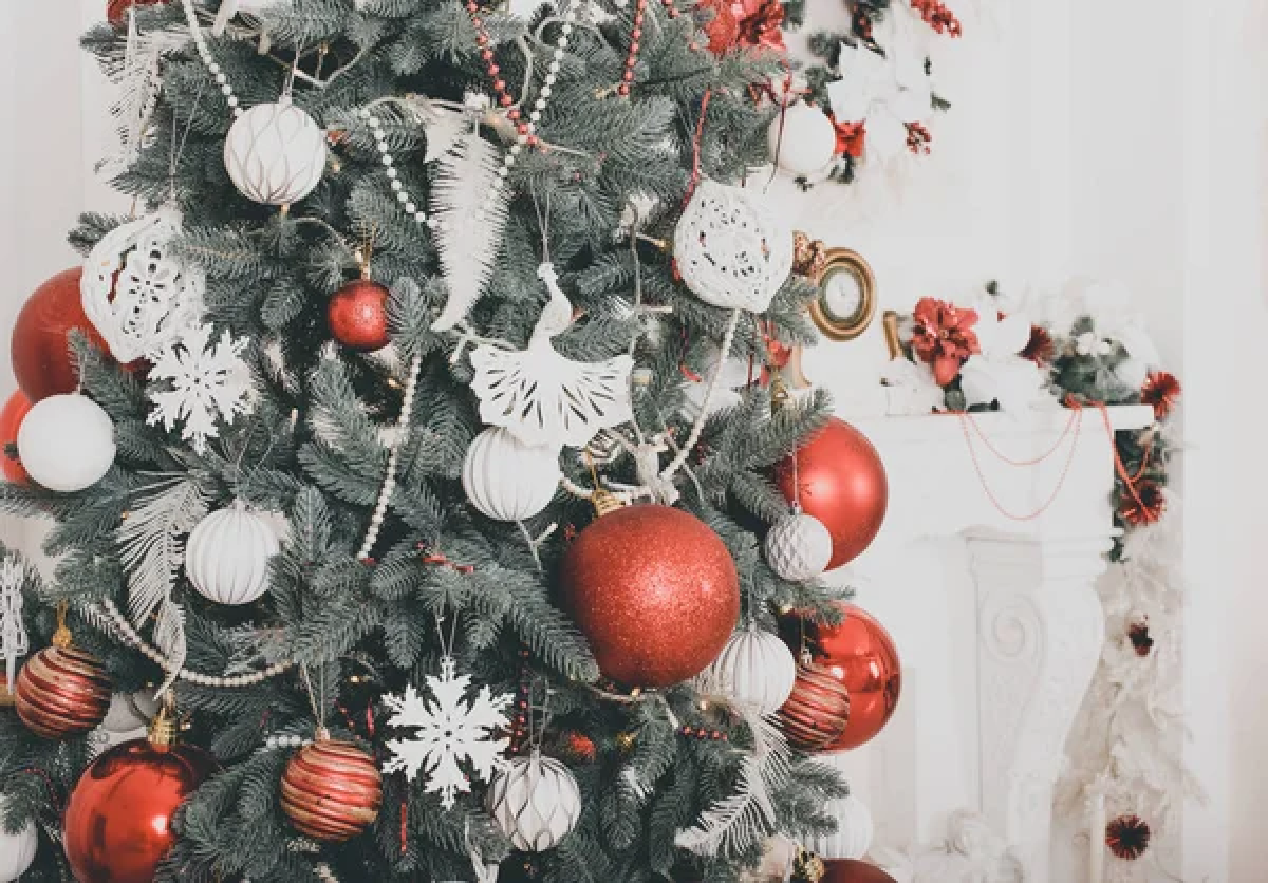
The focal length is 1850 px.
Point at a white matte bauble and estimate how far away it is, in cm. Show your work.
Position in the image: (732, 248)
Endpoints: (700, 182), (763, 311)
Size in pixels = √((763 - 700)² + (311 - 182)²) = 144 px
Actual size ≈ 12.9 cm
Depth = focal length × actual size / size in pixels = 1850 × 12.9 / 144 = 165.7 cm
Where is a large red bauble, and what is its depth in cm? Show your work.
Position in the image: (651, 594)
Endpoints: (611, 512), (692, 677)
Size in pixels = √((692 - 611)² + (677 - 512)²) = 184 px
Actual size ≈ 15.2 cm
Depth = focal length × actual size / size in pixels = 1850 × 15.2 / 184 = 152.8 cm
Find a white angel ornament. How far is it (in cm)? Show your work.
Position in the image: (550, 383)
Endpoints: (476, 347), (628, 421)
Size in pixels = √((628 - 476)² + (421 - 347)²) = 169 px
Actual size ≈ 14.0 cm
Depth = focal length × actual size / size in pixels = 1850 × 14.0 / 169 = 153.3 cm
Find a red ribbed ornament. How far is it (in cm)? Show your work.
Position in the image: (332, 791)
Endpoints: (311, 837), (353, 744)
Size in pixels = √((353 - 311)² + (837 - 744)²) = 102 px
Actual size ≈ 8.4 cm
Depth = focal length × actual size / size in pixels = 1850 × 8.4 / 102 = 152.4 cm
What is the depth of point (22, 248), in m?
2.444
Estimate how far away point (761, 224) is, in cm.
166.0
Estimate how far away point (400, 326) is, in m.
1.543
